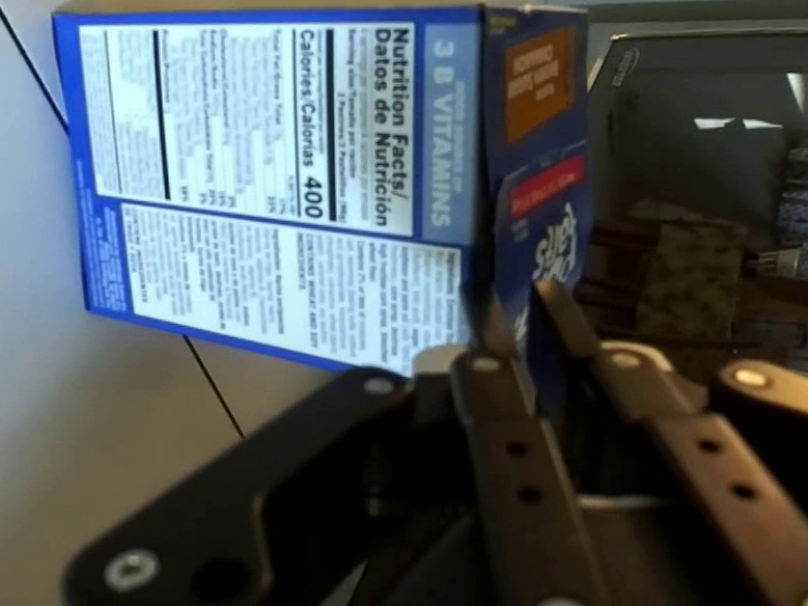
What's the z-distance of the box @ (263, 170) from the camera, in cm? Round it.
Around 20 centimetres
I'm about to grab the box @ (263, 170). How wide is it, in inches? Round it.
Around 4 inches
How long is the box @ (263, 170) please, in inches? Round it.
Around 6 inches
